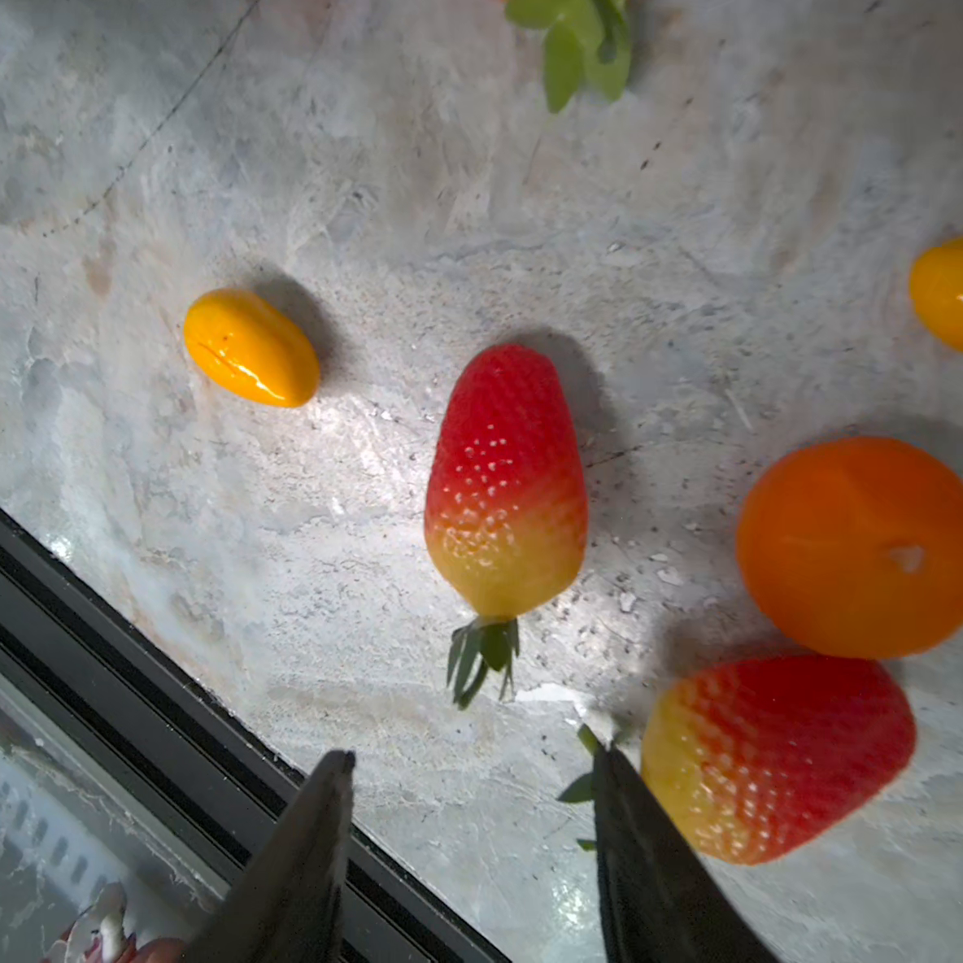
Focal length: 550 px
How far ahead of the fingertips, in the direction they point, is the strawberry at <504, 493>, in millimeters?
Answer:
Approx. 46 mm.
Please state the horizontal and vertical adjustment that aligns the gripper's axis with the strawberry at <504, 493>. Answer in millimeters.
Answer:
Right by 9 mm, up by 28 mm.
